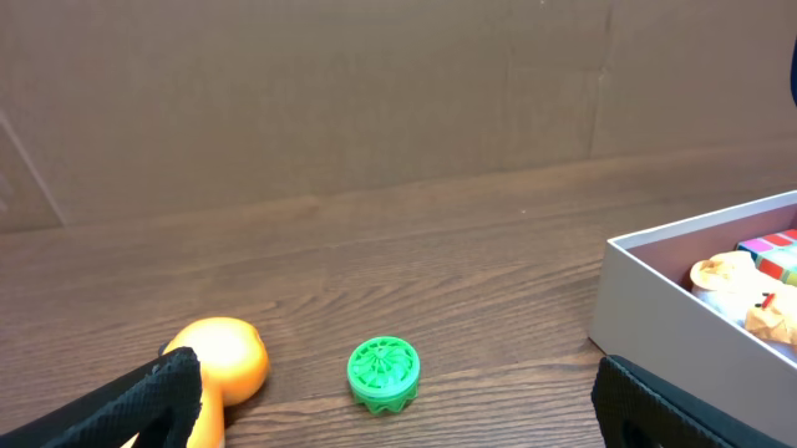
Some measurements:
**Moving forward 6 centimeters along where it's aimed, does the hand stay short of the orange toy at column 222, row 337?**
yes

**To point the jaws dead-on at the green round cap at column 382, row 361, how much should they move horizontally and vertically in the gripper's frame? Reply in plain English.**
To line the gripper up with the green round cap at column 382, row 361 in its own frame, it should move 0.5 inches to the left and 5.5 inches down.

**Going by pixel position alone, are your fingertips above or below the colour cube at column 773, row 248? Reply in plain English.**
The fingertips appear below the colour cube at column 773, row 248 in the picture.

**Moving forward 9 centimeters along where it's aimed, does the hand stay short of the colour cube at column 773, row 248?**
yes

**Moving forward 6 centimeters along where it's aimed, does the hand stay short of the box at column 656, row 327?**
yes

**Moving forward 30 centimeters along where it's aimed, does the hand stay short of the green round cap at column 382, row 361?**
no

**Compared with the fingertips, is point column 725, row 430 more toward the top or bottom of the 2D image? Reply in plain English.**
Point column 725, row 430 is nearer the bottom of the 2D image than the fingertips.

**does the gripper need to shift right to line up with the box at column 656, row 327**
yes

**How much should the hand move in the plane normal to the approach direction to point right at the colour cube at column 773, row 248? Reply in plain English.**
Aligning the claw with the colour cube at column 773, row 248 in the gripper's own frame takes 11.2 inches to the right and 3.0 inches down.

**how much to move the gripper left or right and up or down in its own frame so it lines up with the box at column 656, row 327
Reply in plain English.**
The alignment correction needed for the box at column 656, row 327 in the end effector's frame is 6.3 inches to the right and 3.7 inches down.

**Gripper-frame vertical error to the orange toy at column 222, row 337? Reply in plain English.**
The up/down offset of the orange toy at column 222, row 337 from the tool axis, in the gripper's own frame, is 4.6 inches down.

